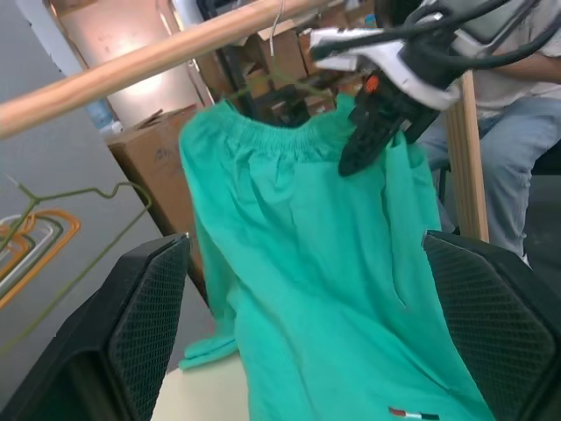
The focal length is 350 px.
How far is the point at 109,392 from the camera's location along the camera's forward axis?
0.199ft

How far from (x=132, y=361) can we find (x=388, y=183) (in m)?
0.240

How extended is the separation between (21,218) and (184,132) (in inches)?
9.01

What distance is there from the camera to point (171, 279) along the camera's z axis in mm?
88

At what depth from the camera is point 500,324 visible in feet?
0.228

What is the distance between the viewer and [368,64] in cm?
24.7

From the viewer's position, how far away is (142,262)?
77 mm

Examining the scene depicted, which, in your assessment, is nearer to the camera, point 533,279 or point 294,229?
point 533,279

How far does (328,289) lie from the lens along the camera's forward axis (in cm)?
33.0

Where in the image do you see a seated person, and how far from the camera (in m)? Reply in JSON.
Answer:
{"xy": [516, 132], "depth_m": 0.899}

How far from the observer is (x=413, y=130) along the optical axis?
263 mm

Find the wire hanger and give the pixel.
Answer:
(294, 83)

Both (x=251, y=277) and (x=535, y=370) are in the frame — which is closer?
(x=535, y=370)

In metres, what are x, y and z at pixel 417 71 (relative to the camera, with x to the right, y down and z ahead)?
(0.090, -0.092, 0.225)

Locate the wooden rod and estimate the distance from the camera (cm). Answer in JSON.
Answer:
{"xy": [132, 66], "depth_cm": 30.8}

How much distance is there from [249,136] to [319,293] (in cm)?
16.6

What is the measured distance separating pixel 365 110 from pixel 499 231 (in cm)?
87.7

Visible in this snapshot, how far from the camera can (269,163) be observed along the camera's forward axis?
335 millimetres

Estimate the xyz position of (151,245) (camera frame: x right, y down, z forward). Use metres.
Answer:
(-0.035, 0.009, 0.093)

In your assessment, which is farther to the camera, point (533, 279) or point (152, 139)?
point (152, 139)
